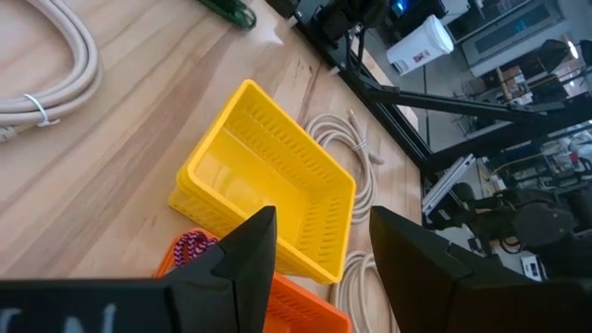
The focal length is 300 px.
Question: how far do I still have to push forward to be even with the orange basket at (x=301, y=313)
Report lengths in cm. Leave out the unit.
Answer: 8.6

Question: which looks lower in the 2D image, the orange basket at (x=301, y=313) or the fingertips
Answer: The orange basket at (x=301, y=313)

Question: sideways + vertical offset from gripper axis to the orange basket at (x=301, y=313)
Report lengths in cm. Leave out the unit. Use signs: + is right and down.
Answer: -0.8, 13.2

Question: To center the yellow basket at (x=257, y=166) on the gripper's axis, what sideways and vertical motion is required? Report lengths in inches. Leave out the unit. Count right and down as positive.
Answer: -2.1, 1.8

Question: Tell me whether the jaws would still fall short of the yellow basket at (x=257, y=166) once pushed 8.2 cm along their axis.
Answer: Yep

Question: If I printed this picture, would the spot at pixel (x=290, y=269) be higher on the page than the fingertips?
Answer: Nope

